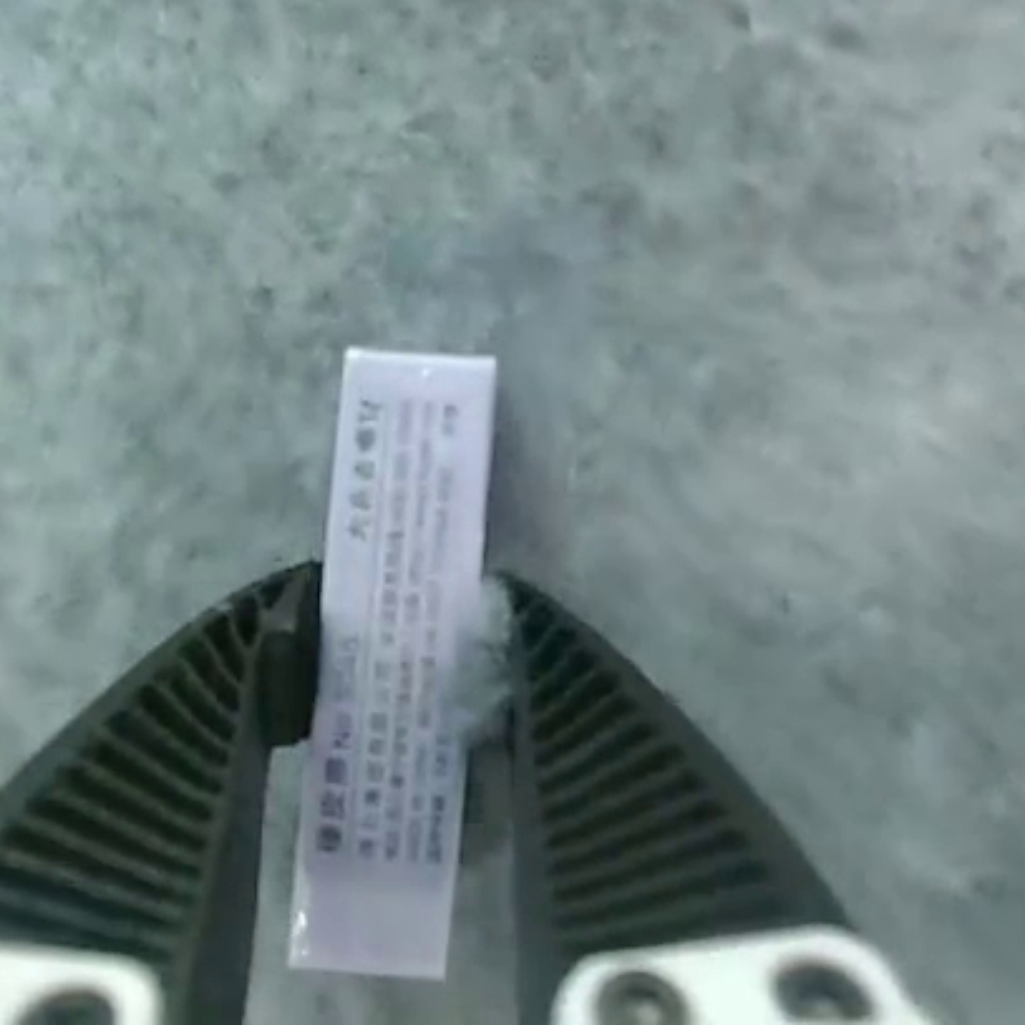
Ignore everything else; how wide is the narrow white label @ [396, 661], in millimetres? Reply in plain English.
The narrow white label @ [396, 661] is roughly 17 mm across.

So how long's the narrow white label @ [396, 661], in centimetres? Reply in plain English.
The overall length of the narrow white label @ [396, 661] works out to 7 cm.

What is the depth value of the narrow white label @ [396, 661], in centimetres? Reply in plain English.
Relative to the camera, the narrow white label @ [396, 661] sits at a depth of 12 cm.

